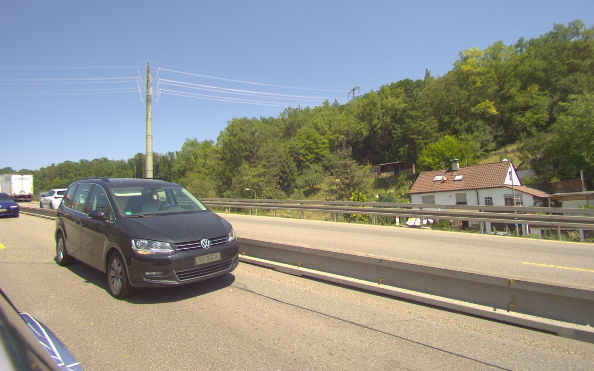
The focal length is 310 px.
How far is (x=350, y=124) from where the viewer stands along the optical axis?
75.5 m

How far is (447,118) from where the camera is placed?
61751mm

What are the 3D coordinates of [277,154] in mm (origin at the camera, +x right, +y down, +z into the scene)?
(-3839, -7357, 76731)

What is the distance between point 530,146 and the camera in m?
41.4

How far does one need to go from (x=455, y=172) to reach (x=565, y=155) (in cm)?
1336

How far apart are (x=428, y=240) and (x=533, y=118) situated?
64.1 m

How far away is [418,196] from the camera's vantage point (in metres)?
40.5

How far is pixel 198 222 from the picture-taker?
5.41m

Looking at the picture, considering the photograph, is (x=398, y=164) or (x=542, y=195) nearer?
(x=542, y=195)

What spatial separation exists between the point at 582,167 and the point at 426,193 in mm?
16775

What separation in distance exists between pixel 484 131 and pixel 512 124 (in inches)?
202

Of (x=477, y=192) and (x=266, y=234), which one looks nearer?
(x=266, y=234)

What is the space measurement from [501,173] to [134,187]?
39.1m

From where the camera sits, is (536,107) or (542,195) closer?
(542,195)

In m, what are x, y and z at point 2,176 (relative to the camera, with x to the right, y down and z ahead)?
(-43.59, -1.14, 46.48)

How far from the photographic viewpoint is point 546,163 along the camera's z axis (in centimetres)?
4070

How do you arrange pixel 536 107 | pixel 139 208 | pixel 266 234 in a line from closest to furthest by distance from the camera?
pixel 139 208
pixel 266 234
pixel 536 107

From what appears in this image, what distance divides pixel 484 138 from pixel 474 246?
58857 mm

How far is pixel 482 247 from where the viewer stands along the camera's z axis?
7.65 m

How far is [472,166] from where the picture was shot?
38691 millimetres

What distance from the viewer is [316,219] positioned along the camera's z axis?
15505mm

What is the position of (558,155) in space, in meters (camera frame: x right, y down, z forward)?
(33.97, -3.64, 39.39)

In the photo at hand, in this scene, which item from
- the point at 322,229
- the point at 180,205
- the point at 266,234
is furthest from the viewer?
the point at 322,229
